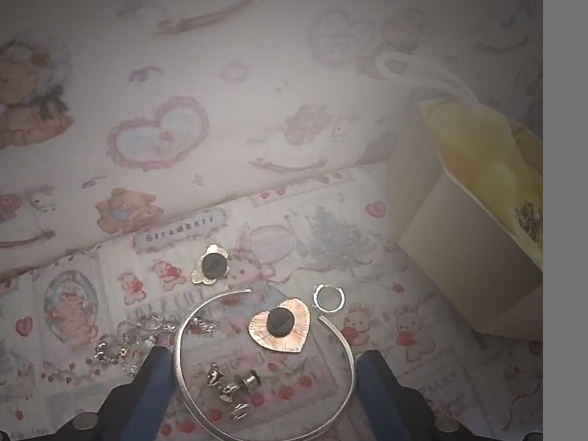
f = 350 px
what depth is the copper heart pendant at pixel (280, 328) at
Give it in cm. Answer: about 12.7 cm
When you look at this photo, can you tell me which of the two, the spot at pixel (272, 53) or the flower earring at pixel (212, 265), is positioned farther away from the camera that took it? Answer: the flower earring at pixel (212, 265)
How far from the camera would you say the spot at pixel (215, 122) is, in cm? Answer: about 12.1 cm
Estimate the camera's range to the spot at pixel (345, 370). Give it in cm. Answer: about 12.0 cm
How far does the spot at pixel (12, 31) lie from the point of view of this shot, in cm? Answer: about 6.1 cm
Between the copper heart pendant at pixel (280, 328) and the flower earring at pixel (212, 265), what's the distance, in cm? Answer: about 3.8 cm
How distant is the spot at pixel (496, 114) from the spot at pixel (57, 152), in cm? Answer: about 15.0 cm
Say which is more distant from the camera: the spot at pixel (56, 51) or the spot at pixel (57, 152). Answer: the spot at pixel (57, 152)
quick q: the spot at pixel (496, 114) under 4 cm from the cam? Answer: nope
